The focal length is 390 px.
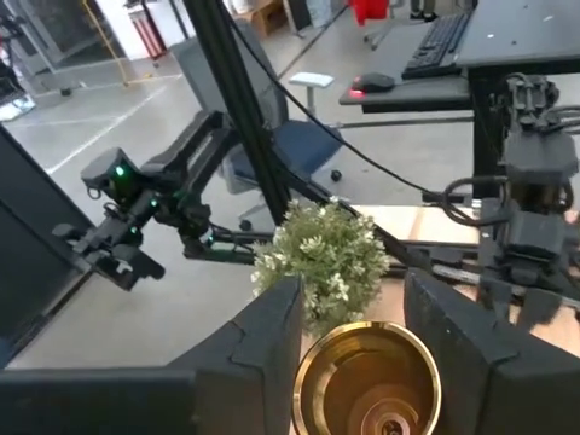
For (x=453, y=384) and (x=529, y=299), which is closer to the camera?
(x=453, y=384)

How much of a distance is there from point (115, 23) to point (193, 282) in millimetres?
5218

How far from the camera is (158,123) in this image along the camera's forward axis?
12.843 ft

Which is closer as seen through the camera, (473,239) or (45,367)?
(473,239)

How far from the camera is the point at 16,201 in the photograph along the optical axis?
216.5 centimetres

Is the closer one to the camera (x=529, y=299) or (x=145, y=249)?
(x=529, y=299)

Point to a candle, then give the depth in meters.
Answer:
(366, 386), 0.090 meters

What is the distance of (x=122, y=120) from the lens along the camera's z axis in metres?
4.309

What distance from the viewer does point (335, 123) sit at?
2.892 metres

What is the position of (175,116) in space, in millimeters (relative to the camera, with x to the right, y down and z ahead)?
(-1122, -1000, 3971)

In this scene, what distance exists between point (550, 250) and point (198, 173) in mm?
639

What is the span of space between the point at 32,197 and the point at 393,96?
82.56 inches

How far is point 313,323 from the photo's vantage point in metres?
0.479

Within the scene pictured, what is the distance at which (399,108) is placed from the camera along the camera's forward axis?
40.71 inches

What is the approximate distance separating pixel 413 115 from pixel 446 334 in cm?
286.5

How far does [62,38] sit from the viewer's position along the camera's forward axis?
5922mm

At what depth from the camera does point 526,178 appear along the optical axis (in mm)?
355

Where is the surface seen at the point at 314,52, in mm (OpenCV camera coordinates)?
(273, -1768, 4192)
